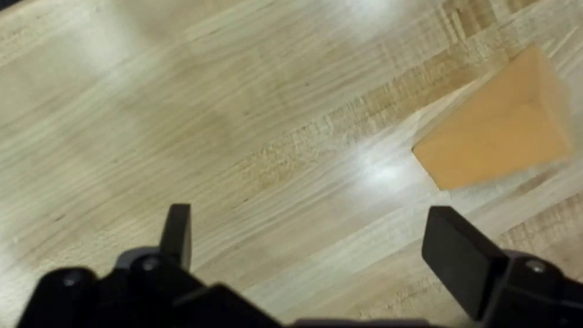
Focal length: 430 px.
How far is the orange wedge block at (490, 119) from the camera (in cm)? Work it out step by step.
True size: about 5.9 cm
Edge pixels: (469, 91), (527, 168)
Size in pixels = sqrt((527 - 469)^2 + (168 - 91)^2) = 96 px
Distance from the camera = focal length * true size / size in pixels = 430 * 5.9 / 96 = 26.4 cm
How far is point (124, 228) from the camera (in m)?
0.269
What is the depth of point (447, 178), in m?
0.285
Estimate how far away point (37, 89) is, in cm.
24.7
